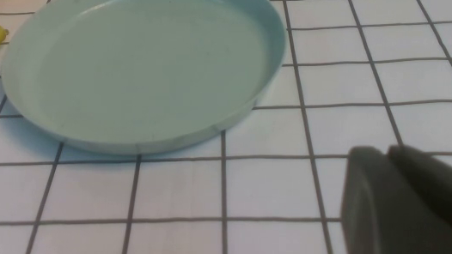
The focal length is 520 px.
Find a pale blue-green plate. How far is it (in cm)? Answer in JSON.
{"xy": [143, 62], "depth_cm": 36.9}
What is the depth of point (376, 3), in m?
0.402
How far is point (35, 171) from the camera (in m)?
0.305
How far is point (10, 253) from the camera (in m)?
0.264
